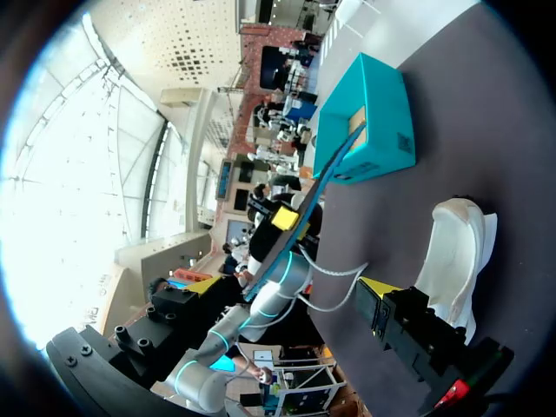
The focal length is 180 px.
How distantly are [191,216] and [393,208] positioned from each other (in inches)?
308.31

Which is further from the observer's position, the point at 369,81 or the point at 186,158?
the point at 186,158

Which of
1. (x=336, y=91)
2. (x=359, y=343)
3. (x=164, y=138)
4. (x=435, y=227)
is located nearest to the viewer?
(x=435, y=227)

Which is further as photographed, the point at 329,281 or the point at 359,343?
the point at 329,281

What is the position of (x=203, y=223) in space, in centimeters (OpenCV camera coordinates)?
(-377.7, 44.1, 728.6)

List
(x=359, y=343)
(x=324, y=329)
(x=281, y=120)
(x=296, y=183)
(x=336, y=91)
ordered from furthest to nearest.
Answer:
(x=281, y=120)
(x=296, y=183)
(x=324, y=329)
(x=336, y=91)
(x=359, y=343)

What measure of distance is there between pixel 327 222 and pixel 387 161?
1.673 ft

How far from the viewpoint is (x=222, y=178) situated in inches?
270.58

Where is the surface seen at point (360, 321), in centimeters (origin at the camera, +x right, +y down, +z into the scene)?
(20.4, 31.3, 43.9)

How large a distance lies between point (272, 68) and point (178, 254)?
7682 millimetres

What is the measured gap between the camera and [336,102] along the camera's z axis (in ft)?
1.889

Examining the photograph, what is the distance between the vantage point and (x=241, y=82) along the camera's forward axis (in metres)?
4.870

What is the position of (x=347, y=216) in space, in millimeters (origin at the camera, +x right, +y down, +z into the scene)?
(207, 12, 644)

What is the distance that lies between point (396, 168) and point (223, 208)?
7302 mm

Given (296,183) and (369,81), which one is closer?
(369,81)

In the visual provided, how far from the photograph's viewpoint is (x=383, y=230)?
0.433 metres

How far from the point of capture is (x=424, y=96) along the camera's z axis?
276mm

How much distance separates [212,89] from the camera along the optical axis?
5171 millimetres

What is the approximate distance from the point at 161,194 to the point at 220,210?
8.906 ft

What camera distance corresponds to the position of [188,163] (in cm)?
618.0

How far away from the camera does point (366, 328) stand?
40.3 cm

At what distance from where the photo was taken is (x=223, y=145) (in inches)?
260.46

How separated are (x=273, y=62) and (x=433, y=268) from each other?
273.82 inches
